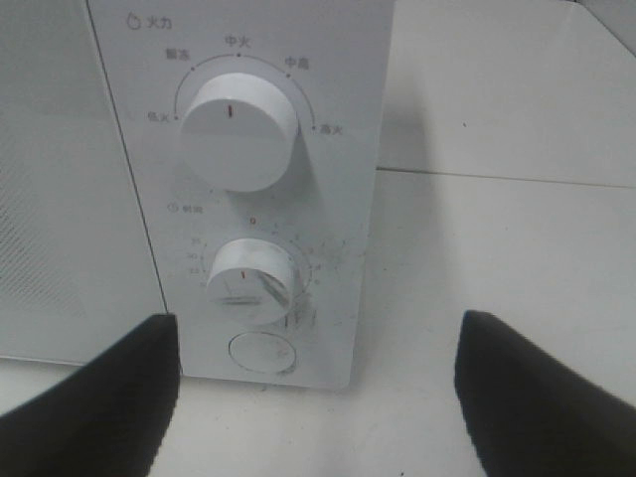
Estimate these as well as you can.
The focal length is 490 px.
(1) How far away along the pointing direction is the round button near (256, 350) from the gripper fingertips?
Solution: approximately 11.7 cm
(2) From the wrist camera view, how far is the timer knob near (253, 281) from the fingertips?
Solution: approximately 8.4 cm
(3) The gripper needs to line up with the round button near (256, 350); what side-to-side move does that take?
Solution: left 2.9 cm
